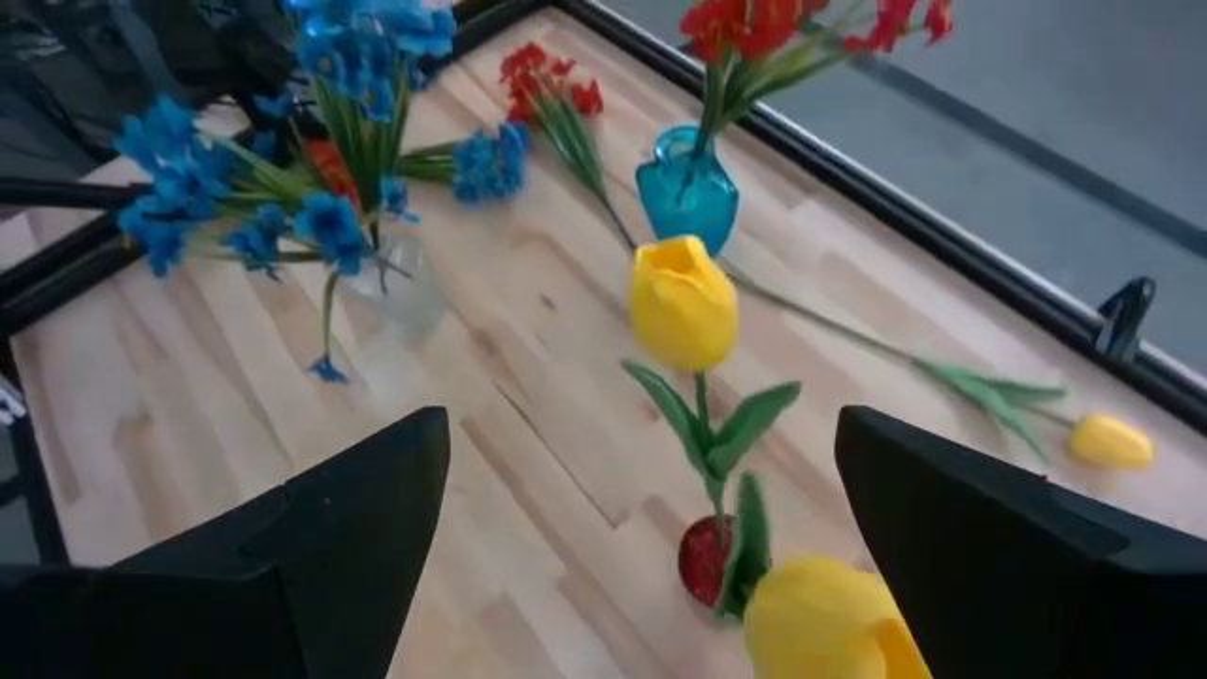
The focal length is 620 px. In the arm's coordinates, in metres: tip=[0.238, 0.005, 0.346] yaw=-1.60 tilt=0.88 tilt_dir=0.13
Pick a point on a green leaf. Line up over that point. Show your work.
Green leaf: at (747, 564)
Spot straight below the gripper: (705, 593)
Offset right in the picture ≈ 0.018 m
Offset up in the picture ≈ -0.004 m
Picture right, in the arm's axes = (cos(yaw), sin(yaw)) = (cos(-1.60), sin(-1.60)) = (-0.029, -1.000)
Picture up, in the arm's axes = (-sin(yaw), cos(yaw)) = (1.000, -0.029)
Move = offset right × picture right + offset up × picture up = 0.018 × (-0.029, -1.000) + (-0.004) × (1.000, -0.029) = (-0.005, -0.018) m
Target = tip + move = (0.238, 0.005) + (-0.005, -0.018) = (0.233, -0.013) m
Length of the move = √((-0.005)² + (-0.018)²) = 0.019 m
Lined up before moving (within 0.02 m)? 0.019 < 0.02, so yes
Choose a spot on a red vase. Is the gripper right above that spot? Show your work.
Red vase: at (702, 553)
Spot straight below the gripper: (705, 593)
Offset right in the picture ≈ 0.000 m
Offset up in the picture ≈ 0.018 m
Picture right, in the arm's axes = (cos(yaw), sin(yaw)) = (cos(-1.60), sin(-1.60)) = (-0.029, -1.000)
Picture up, in the arm's axes = (-sin(yaw), cos(yaw)) = (1.000, -0.029)
Move = offset right × picture right + offset up × picture up = 0.000 × (-0.029, -1.000) + 0.018 × (1.000, -0.029) = (0.018, -0.001) m
Target = tip + move = (0.238, 0.005) + (0.018, -0.001) = (0.256, 0.004) m
Length of the move = √(0.018² + (-0.001)²) = 0.018 m
Lined up (within 0.02 m)? 0.018 < 0.02, so yes
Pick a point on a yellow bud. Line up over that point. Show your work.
Yellow bud: at (681, 293)
Spot straight below the gripper: (705, 593)
Offset right in the picture ≈ 0.004 m
Offset up in the picture ≈ 0.055 m
Picture right, in the arm's axes = (cos(yaw), sin(yaw)) = (cos(-1.60), sin(-1.60)) = (-0.029, -1.000)
Picture up, in the arm's axes = (-sin(yaw), cos(yaw)) = (1.000, -0.029)
Move = offset right × picture right + offset up × picture up = 0.004 × (-0.029, -1.000) + 0.055 × (1.000, -0.029) = (0.055, -0.006) m
Target = tip + move = (0.238, 0.005) + (0.055, -0.006) = (0.293, -0.001) m
Length of the move = √(0.055² + (-0.006)²) = 0.055 m
Lined up before moving (within 0.02 m)? 0.055 ≥ 0.02, so no
